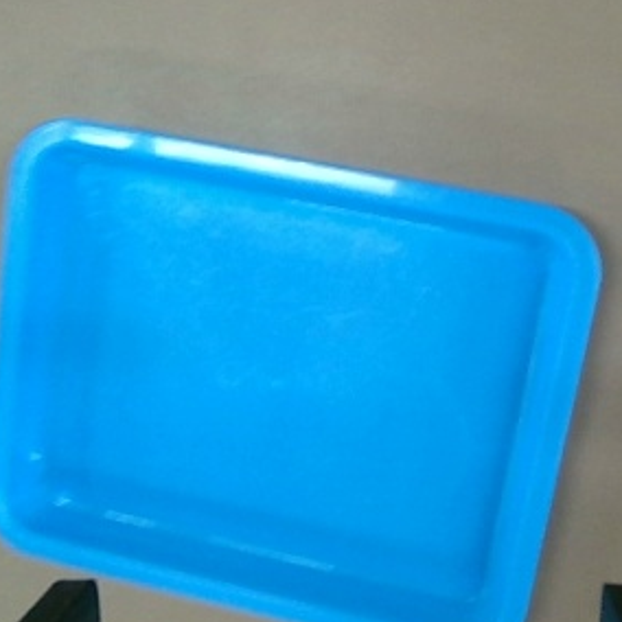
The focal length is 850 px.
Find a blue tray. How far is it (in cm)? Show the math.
Position in the image: (288, 377)
Endpoints: (229, 606), (317, 166)
Apparent size = √((317 - 229)² + (606 - 166)²) = 449 px
True size ≈ 26.2 cm
Distance = focal length · true size / apparent size = 850 · 26.2 / 449 = 49.6 cm
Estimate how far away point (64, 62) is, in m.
0.494
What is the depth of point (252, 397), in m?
0.508
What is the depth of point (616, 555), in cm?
49.2
